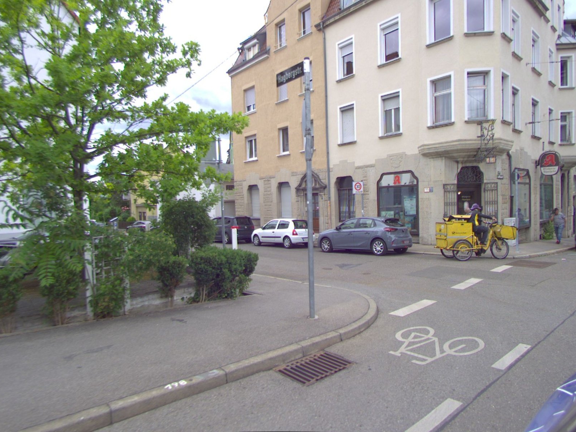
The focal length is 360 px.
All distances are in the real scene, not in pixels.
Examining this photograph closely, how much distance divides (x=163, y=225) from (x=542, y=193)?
19649 millimetres

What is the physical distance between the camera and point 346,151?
61.6 ft

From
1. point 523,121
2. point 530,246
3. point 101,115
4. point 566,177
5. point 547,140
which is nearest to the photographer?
point 101,115

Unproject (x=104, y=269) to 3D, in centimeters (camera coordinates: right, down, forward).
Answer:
(-265, 74, 512)

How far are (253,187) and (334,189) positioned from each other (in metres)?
7.82

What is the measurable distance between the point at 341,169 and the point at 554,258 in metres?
10.1

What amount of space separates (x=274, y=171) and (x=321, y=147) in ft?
13.9

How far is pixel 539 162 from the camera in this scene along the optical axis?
18.7 metres

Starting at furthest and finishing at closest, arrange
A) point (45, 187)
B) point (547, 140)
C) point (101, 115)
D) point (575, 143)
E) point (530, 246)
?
point (575, 143), point (547, 140), point (530, 246), point (101, 115), point (45, 187)

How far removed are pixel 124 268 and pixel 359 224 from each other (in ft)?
34.5

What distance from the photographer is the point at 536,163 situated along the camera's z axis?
60.6ft

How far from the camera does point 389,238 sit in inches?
509

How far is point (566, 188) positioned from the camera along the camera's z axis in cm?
2366

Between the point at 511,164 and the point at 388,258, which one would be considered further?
the point at 511,164

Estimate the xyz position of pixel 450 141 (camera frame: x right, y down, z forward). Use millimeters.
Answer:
(6975, -3076, 15411)

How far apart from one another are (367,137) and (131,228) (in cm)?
1475

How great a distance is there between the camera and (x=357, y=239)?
13888 millimetres

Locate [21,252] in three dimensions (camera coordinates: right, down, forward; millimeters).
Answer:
(-3116, 409, 4118)

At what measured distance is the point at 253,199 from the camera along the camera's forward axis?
84.1 ft

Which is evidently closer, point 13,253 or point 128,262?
point 13,253

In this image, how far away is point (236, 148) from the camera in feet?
85.9

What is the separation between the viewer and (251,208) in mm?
25696

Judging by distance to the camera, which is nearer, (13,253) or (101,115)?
(13,253)
